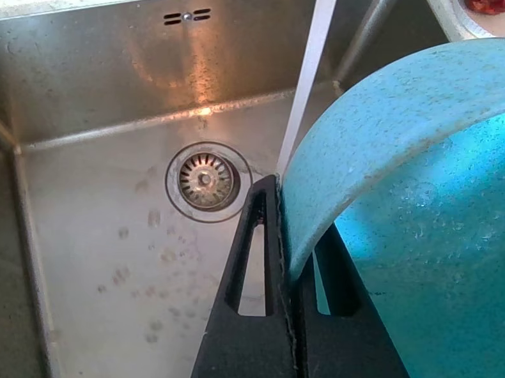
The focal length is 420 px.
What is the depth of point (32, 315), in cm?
46.4
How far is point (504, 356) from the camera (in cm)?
15.9
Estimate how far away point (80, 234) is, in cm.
51.6
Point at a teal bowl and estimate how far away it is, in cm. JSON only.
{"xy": [470, 163], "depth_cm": 15.6}
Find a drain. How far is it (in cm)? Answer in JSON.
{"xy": [209, 179], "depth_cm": 56.0}
